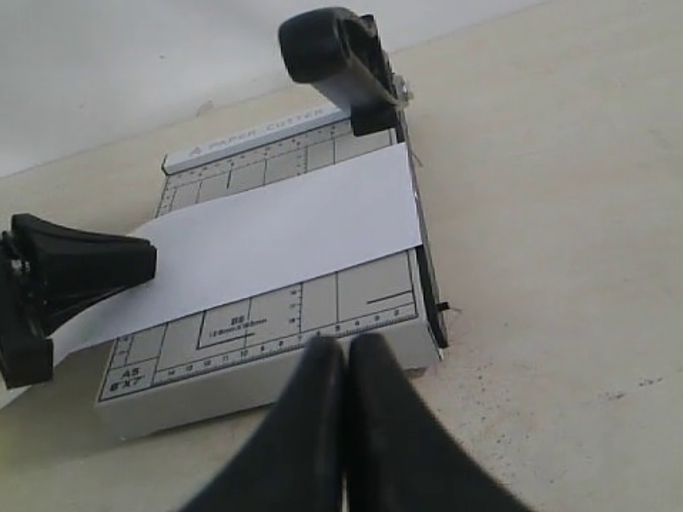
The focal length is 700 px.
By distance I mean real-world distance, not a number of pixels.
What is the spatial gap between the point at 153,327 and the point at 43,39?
33.9 centimetres

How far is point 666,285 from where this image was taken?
13.52 inches

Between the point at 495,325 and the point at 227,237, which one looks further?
the point at 227,237

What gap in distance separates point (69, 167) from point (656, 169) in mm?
518

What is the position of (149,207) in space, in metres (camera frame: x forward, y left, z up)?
(0.567, 0.155, 0.039)

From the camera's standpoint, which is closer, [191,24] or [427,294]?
[427,294]

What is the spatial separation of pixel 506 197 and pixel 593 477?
0.607 ft

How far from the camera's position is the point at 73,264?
36.8 cm

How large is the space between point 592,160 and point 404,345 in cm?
18.0

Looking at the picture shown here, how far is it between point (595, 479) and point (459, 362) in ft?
0.277

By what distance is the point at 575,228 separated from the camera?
391mm

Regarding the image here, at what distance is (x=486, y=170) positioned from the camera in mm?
455

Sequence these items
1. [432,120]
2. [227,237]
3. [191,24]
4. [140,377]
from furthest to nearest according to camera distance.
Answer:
[191,24] → [432,120] → [227,237] → [140,377]

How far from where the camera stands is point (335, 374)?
0.336 feet

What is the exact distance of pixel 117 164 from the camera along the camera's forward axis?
64.2cm

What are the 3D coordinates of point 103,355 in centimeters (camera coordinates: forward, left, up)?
(45.5, 15.0, -6.2)

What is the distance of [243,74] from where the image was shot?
630 mm

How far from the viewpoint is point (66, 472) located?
0.395 metres

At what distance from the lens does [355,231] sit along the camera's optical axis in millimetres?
393

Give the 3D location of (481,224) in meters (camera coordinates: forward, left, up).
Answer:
(0.419, -0.084, 0.019)

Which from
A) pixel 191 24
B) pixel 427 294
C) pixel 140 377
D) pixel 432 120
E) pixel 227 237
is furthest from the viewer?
pixel 191 24

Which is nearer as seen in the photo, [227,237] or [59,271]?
[59,271]

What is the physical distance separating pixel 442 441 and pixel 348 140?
0.394 meters
